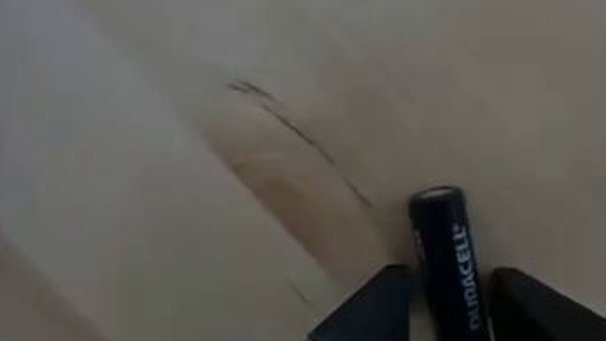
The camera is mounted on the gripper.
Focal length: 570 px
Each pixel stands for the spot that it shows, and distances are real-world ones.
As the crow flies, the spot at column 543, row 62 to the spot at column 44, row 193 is 9.0 cm.
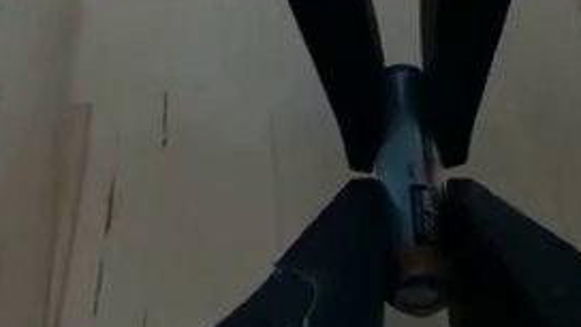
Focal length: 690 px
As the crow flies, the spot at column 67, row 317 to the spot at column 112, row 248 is 1.4 cm.
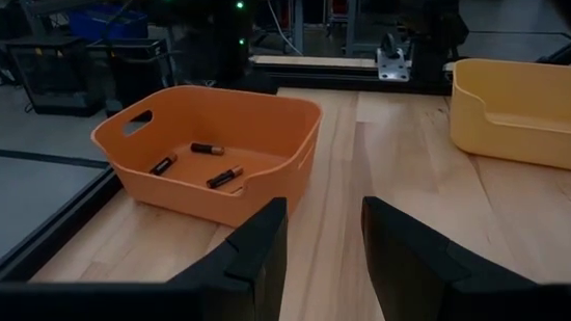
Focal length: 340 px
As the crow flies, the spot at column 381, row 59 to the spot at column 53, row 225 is 57.5 cm.
